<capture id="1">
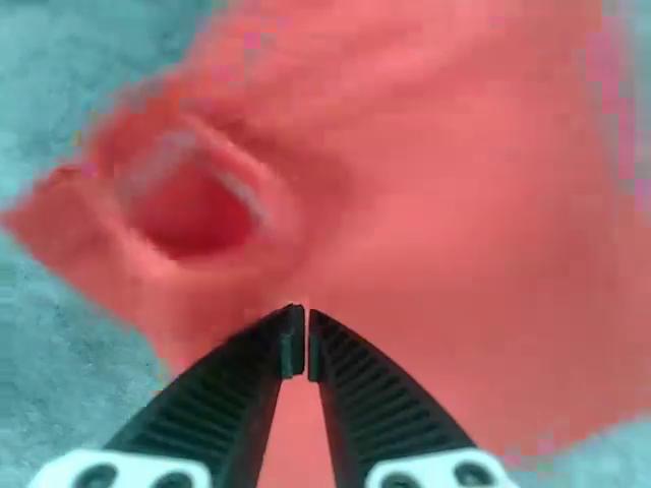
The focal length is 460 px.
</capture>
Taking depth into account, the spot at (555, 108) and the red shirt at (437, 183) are 0.039 m apart.
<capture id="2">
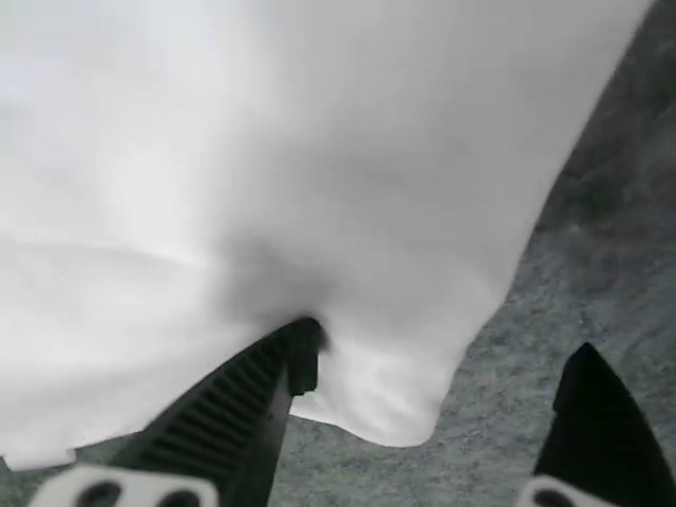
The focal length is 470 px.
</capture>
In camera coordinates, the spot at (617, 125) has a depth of 0.100 m.
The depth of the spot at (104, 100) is 0.109 m.
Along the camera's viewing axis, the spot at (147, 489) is 0.071 m out.
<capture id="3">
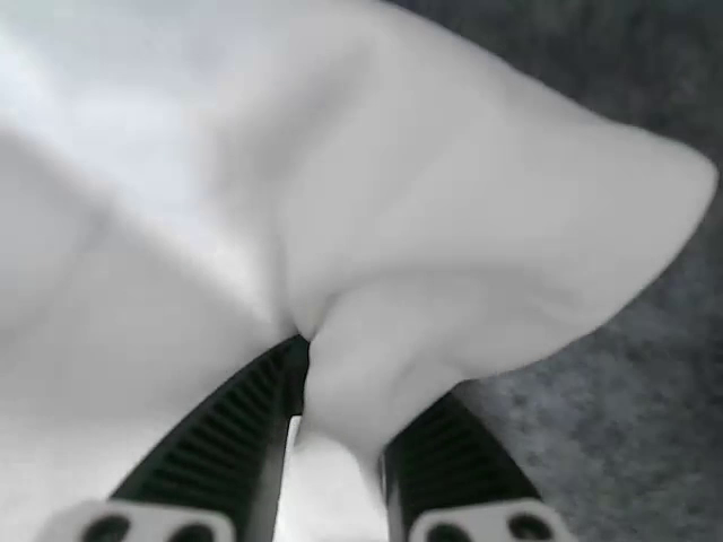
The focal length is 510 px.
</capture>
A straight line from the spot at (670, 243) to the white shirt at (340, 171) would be 0.072 m long.
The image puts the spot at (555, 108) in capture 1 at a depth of 0.134 m.
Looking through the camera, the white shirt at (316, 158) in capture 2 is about 0.113 m away.
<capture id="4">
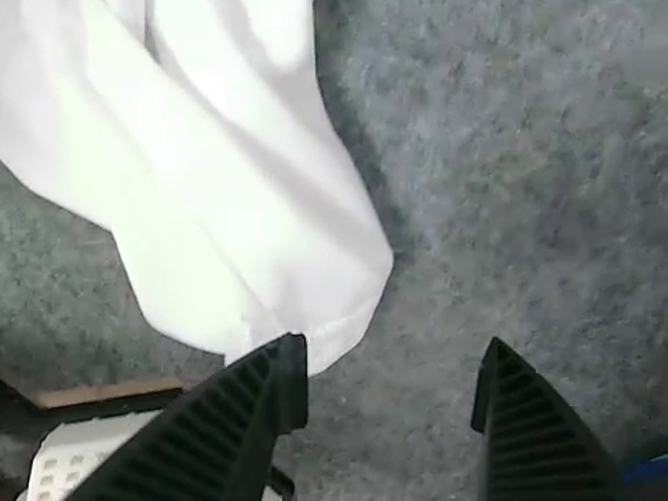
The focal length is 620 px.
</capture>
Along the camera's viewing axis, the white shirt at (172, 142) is 0.208 m out.
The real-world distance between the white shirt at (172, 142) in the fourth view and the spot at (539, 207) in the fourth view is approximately 0.127 m.
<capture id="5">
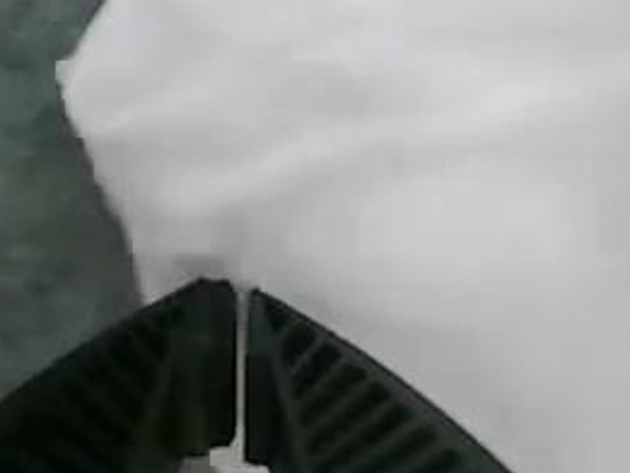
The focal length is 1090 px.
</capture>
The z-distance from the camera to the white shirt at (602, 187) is 0.129 m.
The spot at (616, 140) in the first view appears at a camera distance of 0.137 m.
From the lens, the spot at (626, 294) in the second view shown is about 0.129 m away.
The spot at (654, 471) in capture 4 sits 0.239 m from the camera.
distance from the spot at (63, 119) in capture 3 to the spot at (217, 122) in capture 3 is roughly 0.034 m
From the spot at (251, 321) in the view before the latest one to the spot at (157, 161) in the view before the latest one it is 0.066 m.
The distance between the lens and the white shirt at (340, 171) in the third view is 0.109 m.
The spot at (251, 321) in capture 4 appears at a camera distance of 0.230 m.
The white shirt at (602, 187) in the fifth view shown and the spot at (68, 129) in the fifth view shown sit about 0.065 m from each other.
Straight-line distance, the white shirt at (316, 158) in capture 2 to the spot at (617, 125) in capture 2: 0.065 m.
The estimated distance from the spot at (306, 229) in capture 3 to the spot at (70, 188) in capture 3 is 0.055 m.
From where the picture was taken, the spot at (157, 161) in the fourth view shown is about 0.211 m away.
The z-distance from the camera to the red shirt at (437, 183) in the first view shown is 0.144 m.
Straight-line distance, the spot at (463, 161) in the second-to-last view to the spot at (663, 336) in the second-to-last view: 0.106 m.
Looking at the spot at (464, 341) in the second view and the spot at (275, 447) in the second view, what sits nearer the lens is the spot at (275, 447) in the second view.
